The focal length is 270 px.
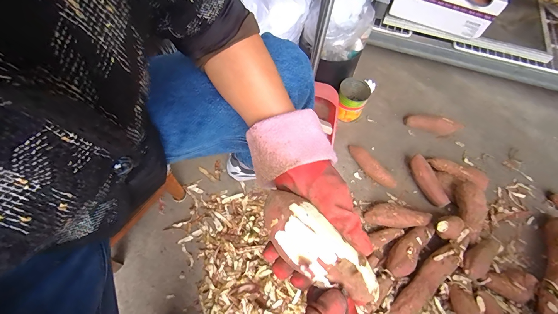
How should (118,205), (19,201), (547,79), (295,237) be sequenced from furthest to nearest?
(547,79), (118,205), (295,237), (19,201)

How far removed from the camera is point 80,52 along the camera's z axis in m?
0.148

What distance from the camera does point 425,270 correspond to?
67.8 centimetres

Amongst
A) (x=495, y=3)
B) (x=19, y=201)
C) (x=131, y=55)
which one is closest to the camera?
(x=19, y=201)

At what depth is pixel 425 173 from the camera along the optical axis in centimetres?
79.8

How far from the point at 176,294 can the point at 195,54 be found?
24.10 inches

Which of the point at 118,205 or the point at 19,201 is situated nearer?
the point at 19,201

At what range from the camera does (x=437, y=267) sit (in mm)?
674

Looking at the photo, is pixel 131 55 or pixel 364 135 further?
pixel 364 135

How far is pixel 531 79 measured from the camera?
0.905m

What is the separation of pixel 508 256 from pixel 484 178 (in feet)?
0.740

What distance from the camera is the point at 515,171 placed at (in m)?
0.878

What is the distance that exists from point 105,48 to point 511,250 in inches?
40.46

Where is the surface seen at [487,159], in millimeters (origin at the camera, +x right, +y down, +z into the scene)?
(700, 8, 897)

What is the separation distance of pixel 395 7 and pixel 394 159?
511mm

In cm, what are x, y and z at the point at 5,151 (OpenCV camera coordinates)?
(-12.3, -0.2, 12.0)

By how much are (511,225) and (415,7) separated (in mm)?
735

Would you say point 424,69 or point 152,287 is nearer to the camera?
point 152,287

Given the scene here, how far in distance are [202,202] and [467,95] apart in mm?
1047

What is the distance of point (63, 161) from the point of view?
0.140 metres

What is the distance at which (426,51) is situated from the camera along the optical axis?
0.942 metres

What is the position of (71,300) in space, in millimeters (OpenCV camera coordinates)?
(-246, 170, 317)

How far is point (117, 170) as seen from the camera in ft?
0.619
